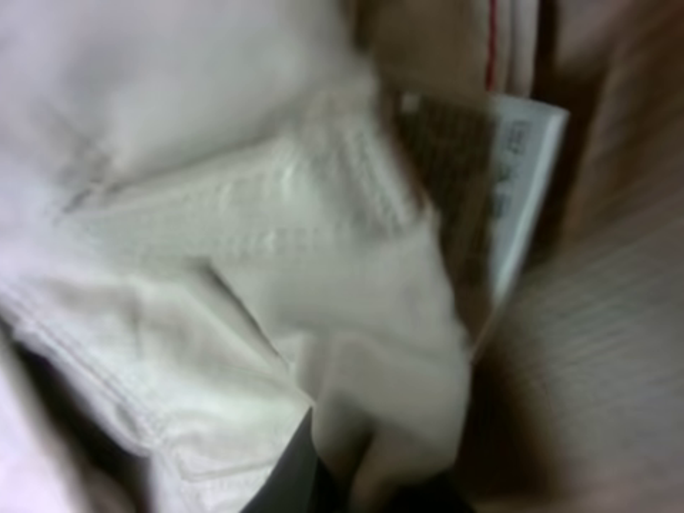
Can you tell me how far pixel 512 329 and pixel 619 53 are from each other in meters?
0.061

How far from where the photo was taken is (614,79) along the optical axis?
0.255ft

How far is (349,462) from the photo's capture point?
6.8 centimetres

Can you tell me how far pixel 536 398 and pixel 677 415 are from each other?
0.029 m

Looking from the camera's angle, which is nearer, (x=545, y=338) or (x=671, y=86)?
(x=671, y=86)

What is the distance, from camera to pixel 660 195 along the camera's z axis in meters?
0.082

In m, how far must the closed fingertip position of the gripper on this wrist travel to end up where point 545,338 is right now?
0.047

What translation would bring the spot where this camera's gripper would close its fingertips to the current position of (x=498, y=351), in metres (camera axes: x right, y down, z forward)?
(0.035, -0.011, 0.016)

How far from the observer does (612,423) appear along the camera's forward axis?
10.5cm

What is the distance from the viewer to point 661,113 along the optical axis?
0.076 metres

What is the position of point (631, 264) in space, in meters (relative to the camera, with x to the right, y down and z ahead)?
(0.058, 0.002, 0.089)

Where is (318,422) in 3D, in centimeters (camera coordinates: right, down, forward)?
(-0.4, 2.9, 8.0)

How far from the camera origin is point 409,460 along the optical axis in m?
0.066

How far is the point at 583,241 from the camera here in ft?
0.300

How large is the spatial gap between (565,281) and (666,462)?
0.051m

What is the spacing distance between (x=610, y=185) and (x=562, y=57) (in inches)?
1.00

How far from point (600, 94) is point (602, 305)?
43 mm

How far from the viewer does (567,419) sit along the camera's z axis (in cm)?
11.0

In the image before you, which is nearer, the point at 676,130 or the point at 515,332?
the point at 676,130

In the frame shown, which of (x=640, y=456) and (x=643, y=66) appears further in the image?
(x=640, y=456)

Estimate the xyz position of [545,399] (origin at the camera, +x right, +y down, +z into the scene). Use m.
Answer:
(0.050, 0.035, 0.111)

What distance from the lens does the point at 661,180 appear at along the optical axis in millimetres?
81
